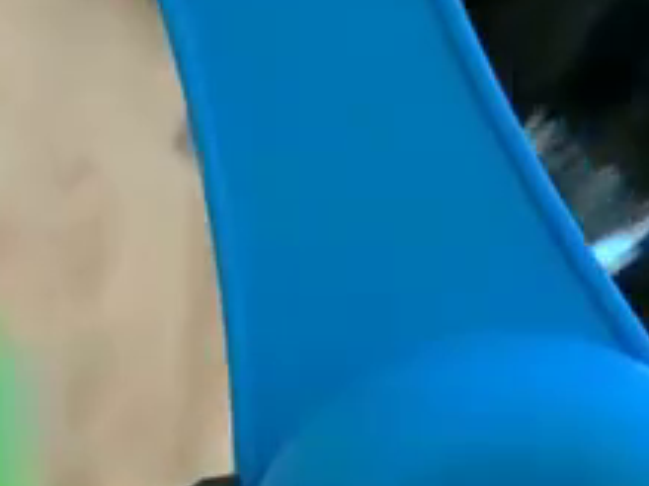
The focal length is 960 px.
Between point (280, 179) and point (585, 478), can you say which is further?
point (280, 179)

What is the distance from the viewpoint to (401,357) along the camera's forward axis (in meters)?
0.10

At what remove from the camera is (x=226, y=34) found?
116mm

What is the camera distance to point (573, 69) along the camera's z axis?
23.8cm

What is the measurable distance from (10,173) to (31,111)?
0.05m

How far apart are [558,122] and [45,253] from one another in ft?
0.80

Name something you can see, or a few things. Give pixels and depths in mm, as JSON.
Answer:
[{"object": "handle", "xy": [306, 87], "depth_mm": 113}]

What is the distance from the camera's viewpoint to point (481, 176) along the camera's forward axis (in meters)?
0.10

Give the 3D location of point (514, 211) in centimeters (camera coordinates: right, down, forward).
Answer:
(2.0, -0.3, 10.3)

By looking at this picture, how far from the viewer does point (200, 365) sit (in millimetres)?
440

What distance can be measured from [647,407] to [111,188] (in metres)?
0.41

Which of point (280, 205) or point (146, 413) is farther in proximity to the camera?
point (146, 413)

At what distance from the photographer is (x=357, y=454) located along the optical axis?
83 millimetres

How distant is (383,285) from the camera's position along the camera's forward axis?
10.4 cm

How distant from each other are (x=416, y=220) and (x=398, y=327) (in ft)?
0.04

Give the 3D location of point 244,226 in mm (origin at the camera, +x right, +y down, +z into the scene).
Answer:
(-9, -2, 108)

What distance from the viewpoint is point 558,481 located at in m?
0.08

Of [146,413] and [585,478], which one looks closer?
[585,478]
